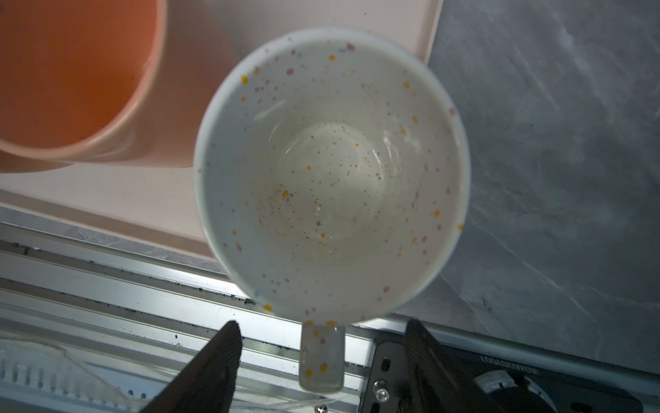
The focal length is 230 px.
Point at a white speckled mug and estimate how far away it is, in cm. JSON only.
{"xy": [333, 157], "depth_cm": 15.8}
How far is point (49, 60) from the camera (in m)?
0.110
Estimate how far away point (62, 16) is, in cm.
11.0
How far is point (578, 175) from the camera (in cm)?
16.5
